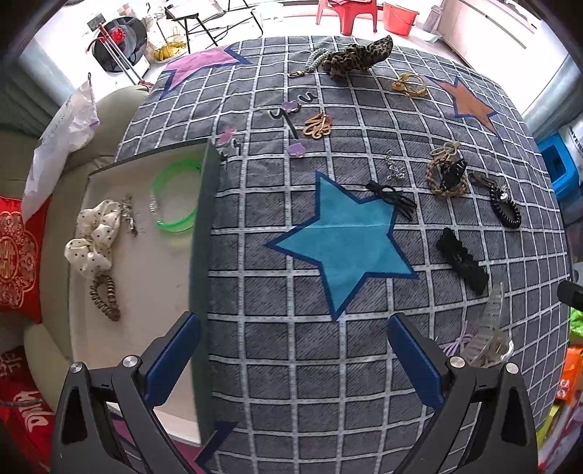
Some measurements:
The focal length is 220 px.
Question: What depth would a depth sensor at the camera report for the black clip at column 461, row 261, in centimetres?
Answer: 18.0

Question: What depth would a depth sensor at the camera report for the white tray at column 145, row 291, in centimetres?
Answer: 19.5

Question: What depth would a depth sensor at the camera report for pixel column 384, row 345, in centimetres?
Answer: 17.4

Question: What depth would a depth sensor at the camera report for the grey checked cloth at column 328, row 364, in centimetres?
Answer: 17.4

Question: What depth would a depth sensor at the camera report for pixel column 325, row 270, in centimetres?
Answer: 19.2

